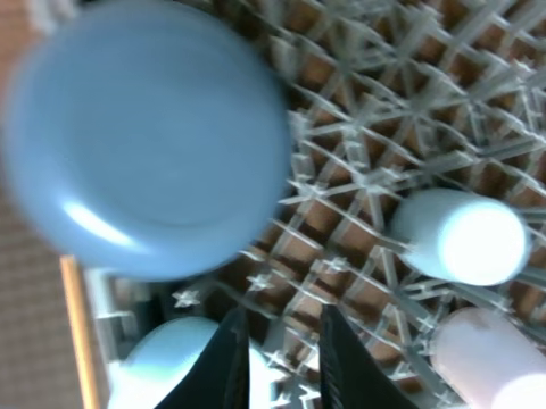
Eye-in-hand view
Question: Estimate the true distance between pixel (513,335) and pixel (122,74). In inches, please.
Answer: 12.7 in.

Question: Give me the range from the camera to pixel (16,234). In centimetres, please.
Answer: 35.4 cm.

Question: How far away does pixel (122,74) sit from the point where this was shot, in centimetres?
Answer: 21.6 cm.

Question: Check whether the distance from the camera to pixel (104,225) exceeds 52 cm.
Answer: No.

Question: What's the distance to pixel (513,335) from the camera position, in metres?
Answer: 0.267 m.

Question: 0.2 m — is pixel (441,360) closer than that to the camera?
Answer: No.

